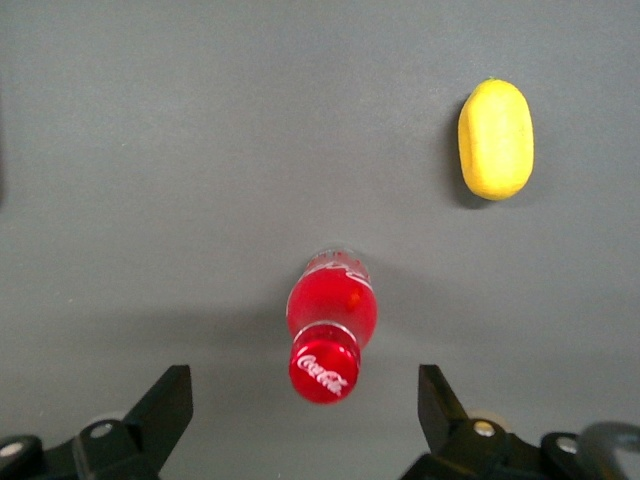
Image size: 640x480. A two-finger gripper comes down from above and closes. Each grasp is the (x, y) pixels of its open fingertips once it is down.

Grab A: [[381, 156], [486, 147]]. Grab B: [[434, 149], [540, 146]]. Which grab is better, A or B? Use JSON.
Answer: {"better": "B", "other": "finger_hits_object"}

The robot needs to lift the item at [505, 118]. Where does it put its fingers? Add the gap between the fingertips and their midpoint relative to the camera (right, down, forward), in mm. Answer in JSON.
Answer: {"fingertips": [[434, 145], [539, 138]], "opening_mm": 84, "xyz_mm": [130, -78, 305]}

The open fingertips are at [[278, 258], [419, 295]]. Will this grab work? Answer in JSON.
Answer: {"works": false, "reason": "misses"}

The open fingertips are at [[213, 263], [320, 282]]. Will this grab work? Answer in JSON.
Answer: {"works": false, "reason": "misses"}

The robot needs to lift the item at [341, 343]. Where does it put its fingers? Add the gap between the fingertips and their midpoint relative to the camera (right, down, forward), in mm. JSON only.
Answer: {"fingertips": [[271, 342], [378, 349]], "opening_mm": 53, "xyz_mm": [0, 52, 191]}

